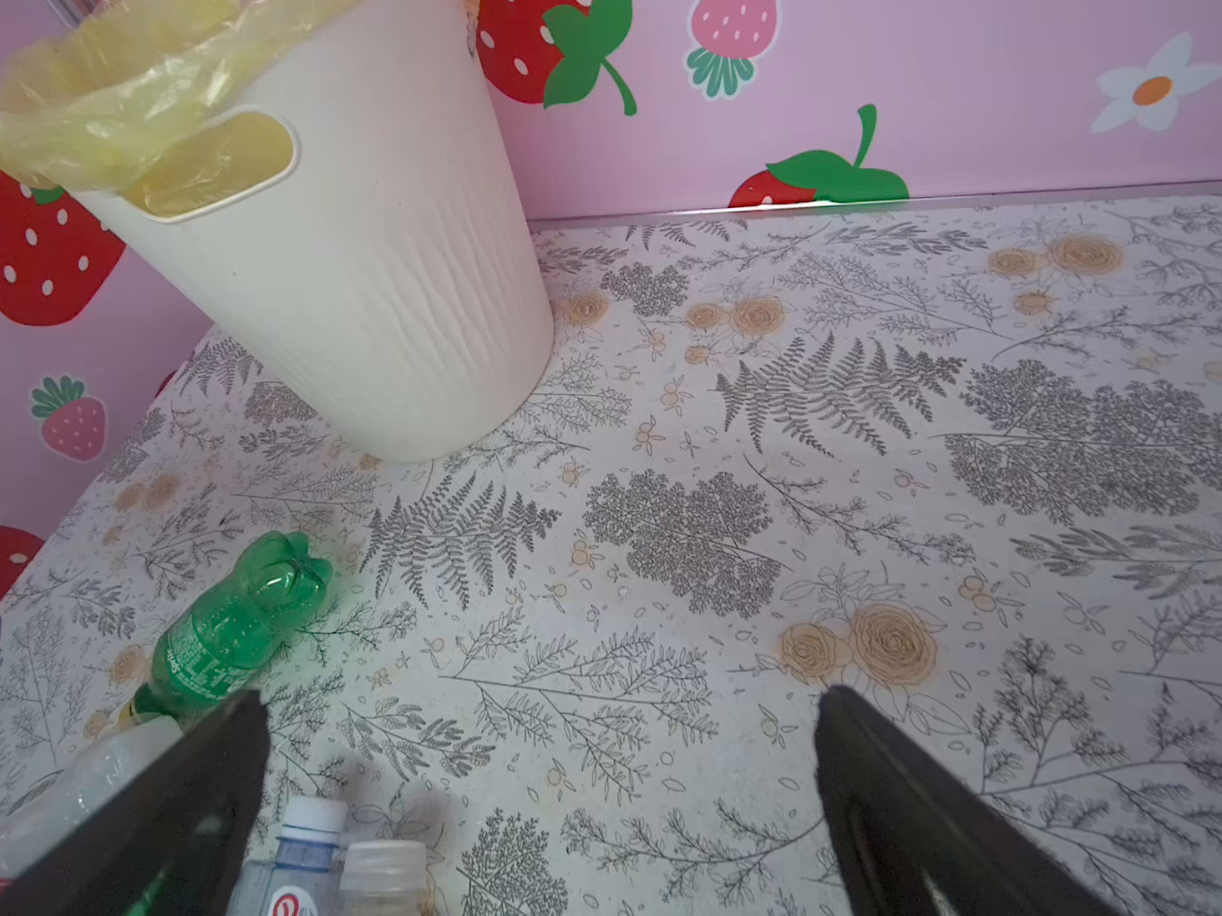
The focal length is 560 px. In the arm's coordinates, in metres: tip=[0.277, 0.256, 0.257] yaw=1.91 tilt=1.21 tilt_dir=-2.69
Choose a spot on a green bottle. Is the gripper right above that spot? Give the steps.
Green bottle: at (243, 618)
Going straight down, the gripper lands at: (695, 857)
Gap right in the image ≈ -0.259 m
Gap up in the image ≈ 0.122 m
Image right, in the arm's axes = (cos(yaw), sin(yaw)) = (cos(1.91), sin(1.91)) = (-0.333, 0.943)
Image up, in the arm's axes = (-sin(yaw), cos(yaw)) = (-0.943, -0.333)
Move = gap right × image right + gap up × image up = -0.259 × (-0.333, 0.943) + 0.122 × (-0.943, -0.333) = (-0.029, -0.285) m
Target = tip + move = (0.277, 0.256) + (-0.029, -0.285) = (0.248, -0.029) m
Distance to move = √((-0.029)² + (-0.285)²) = 0.286 m
Lined up (within 0.02 m)? 0.286 ≥ 0.02, so no
